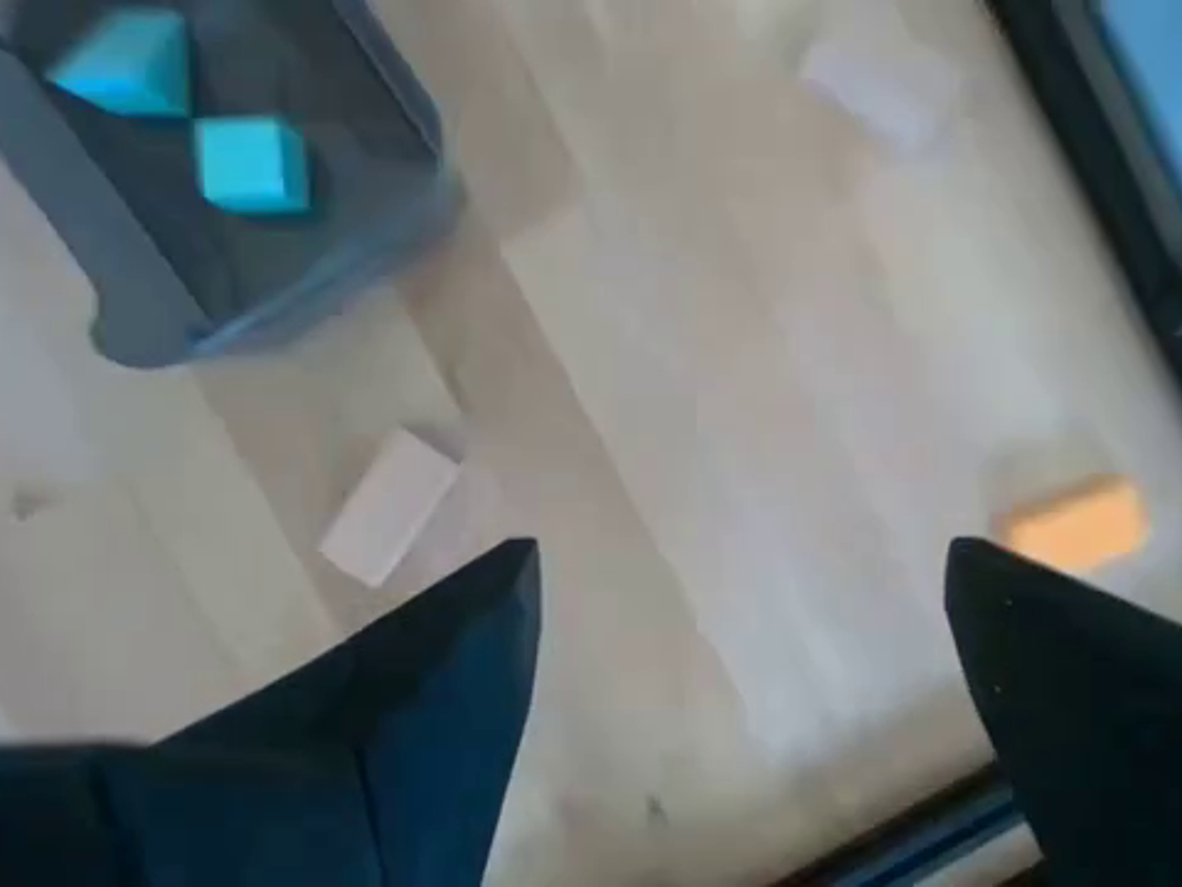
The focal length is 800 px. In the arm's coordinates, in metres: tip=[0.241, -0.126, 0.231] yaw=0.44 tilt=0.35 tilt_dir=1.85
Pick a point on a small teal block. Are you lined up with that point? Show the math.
Small teal block: at (124, 65)
Where the gripper would land: (650, 472)
Gap right in the picture ≈ -0.205 m
Gap up in the picture ≈ 0.158 m
Picture right, in the arm's axes = (cos(yaw), sin(yaw)) = (cos(0.44), sin(0.44)) = (0.905, 0.426)
Picture up, in the arm's axes = (-sin(yaw), cos(yaw)) = (-0.426, 0.905)
Move = gap right × picture right + gap up × picture up = -0.205 × (0.905, 0.426) + 0.158 × (-0.426, 0.905) = (-0.253, 0.056) m
Target = tip + move = (0.241, -0.126) + (-0.253, 0.056) = (-0.012, -0.070) m
Length of the move = √((-0.253)² + 0.056²) = 0.259 m
Lined up (within 0.02 m)? 0.259 ≥ 0.02, so no
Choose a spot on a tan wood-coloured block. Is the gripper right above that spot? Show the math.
Tan wood-coloured block: at (392, 503)
Where the gripper would land: (650, 472)
Gap right in the picture ≈ -0.110 m
Gap up in the picture ≈ -0.012 m
Picture right, in the arm's axes = (cos(yaw), sin(yaw)) = (cos(0.44), sin(0.44)) = (0.905, 0.426)
Picture up, in the arm's axes = (-sin(yaw), cos(yaw)) = (-0.426, 0.905)
Move = gap right × picture right + gap up × picture up = -0.110 × (0.905, 0.426) + (-0.012) × (-0.426, 0.905) = (-0.094, -0.058) m
Target = tip + move = (0.241, -0.126) + (-0.094, -0.058) = (0.147, -0.184) m
Length of the move = √((-0.094)² + (-0.058)²) = 0.110 m
Lined up (within 0.02 m)? 0.110 ≥ 0.02, so no
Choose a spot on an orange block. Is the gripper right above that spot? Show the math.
Orange block: at (1077, 530)
Where the gripper would land: (650, 472)
Gap right in the picture ≈ 0.190 m
Gap up in the picture ≈ -0.026 m
Picture right, in the arm's axes = (cos(yaw), sin(yaw)) = (cos(0.44), sin(0.44)) = (0.905, 0.426)
Picture up, in the arm's axes = (-sin(yaw), cos(yaw)) = (-0.426, 0.905)
Move = gap right × picture right + gap up × picture up = 0.190 × (0.905, 0.426) + (-0.026) × (-0.426, 0.905) = (0.183, 0.057) m
Target = tip + move = (0.241, -0.126) + (0.183, 0.057) = (0.424, -0.069) m
Length of the move = √(0.183² + 0.057²) = 0.192 m
Lined up (within 0.02 m)? 0.192 ≥ 0.02, so no
